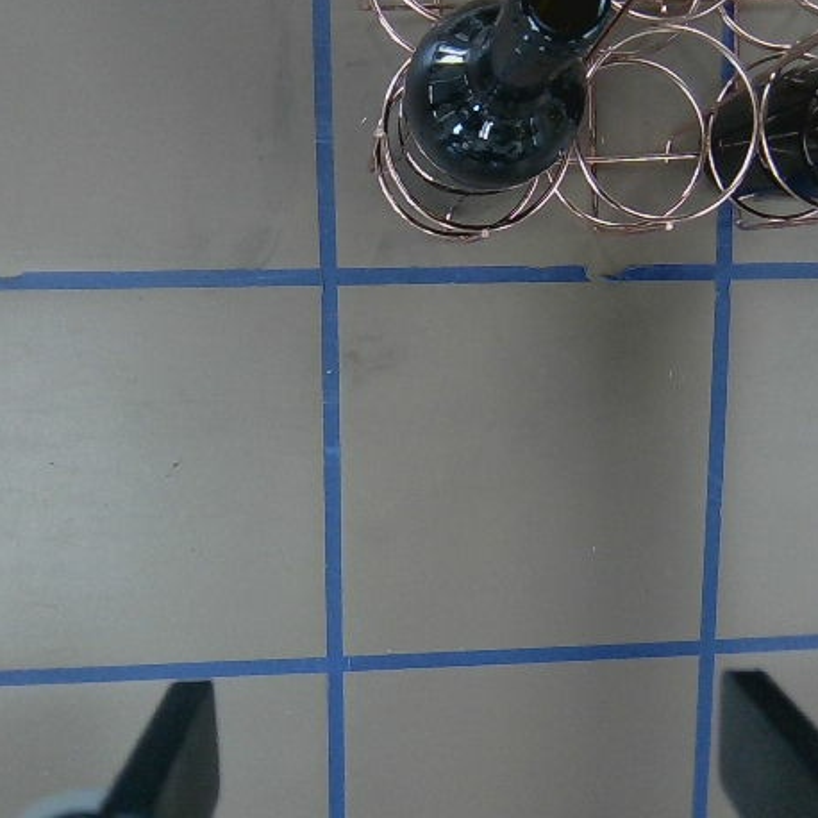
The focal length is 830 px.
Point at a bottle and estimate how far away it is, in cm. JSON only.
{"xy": [493, 81], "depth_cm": 28.1}
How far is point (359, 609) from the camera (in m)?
0.508
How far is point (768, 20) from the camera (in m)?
0.478
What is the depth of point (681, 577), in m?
0.519
